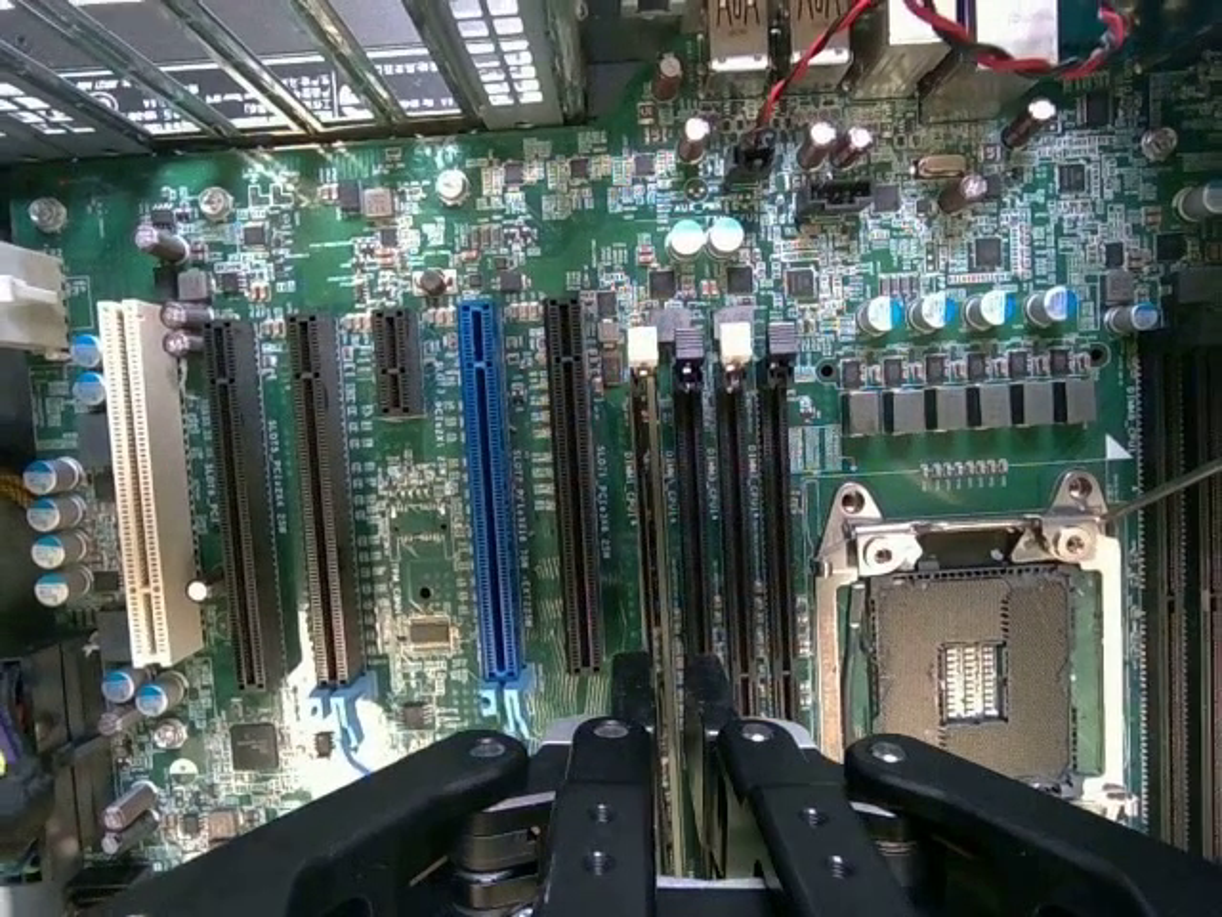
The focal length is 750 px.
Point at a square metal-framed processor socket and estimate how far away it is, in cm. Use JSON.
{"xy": [974, 652], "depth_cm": 18.8}
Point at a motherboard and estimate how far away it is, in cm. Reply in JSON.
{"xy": [422, 554], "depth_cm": 19.1}
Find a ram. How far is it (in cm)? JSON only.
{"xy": [659, 554], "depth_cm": 18.6}
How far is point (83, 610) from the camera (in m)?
0.19
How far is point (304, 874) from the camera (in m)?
0.07
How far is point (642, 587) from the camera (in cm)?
18.8
